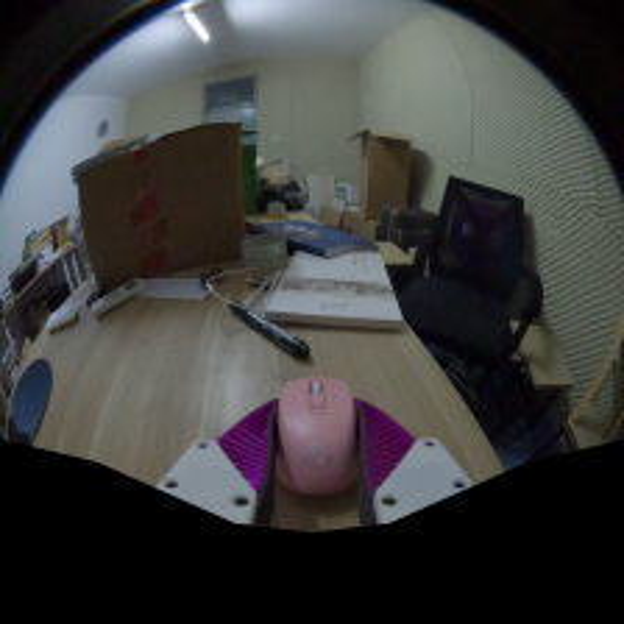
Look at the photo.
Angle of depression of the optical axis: 33°
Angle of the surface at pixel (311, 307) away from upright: 88°
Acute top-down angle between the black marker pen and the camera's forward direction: 48°
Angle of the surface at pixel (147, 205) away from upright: 0°
